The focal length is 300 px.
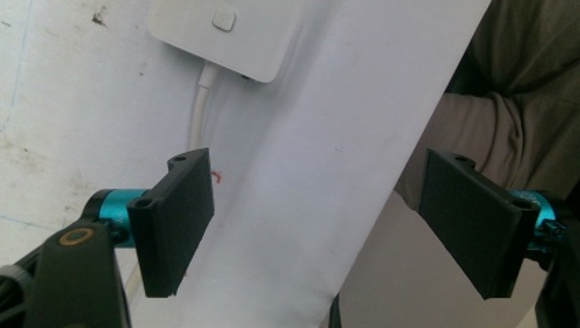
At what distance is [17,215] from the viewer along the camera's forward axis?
0.229 metres

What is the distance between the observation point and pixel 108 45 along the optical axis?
20.5cm

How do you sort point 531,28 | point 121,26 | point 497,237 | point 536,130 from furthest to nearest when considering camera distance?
point 536,130
point 531,28
point 121,26
point 497,237

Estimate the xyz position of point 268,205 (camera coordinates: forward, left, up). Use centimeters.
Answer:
(24.8, 1.6, -3.6)

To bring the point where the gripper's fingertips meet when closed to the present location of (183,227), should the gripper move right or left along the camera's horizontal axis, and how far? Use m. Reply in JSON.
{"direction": "left", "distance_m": 0.041}

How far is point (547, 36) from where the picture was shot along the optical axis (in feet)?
1.193

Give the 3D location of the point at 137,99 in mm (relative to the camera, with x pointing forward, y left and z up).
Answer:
(216, 111, 47)

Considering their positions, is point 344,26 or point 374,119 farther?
point 374,119

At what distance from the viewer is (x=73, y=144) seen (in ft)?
0.719

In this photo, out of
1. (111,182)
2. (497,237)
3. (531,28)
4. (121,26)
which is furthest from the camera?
(531,28)

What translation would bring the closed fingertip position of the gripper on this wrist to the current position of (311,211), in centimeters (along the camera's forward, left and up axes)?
(14.1, -0.9, -3.4)

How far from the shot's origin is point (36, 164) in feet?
0.723

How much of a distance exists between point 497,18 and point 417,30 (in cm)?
24.4

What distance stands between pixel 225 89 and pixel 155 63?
0.170 feet

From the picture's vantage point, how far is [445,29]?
8.88 inches

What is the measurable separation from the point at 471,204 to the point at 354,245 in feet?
0.636

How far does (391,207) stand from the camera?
98.3 centimetres

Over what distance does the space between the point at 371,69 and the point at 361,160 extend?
0.073m

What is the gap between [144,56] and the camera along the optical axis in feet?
0.686

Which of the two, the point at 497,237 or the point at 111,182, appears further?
the point at 111,182

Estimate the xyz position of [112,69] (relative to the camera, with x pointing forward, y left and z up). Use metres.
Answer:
(0.209, 0.125, 0.067)

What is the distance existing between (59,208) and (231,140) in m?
0.146

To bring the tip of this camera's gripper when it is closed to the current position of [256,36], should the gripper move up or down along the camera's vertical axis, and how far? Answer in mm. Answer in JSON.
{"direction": "up", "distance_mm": 87}

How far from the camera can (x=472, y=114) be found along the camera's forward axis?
393 mm

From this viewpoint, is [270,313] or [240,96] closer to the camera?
[240,96]

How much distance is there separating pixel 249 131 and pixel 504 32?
37.6 centimetres

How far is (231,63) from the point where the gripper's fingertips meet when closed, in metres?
0.114
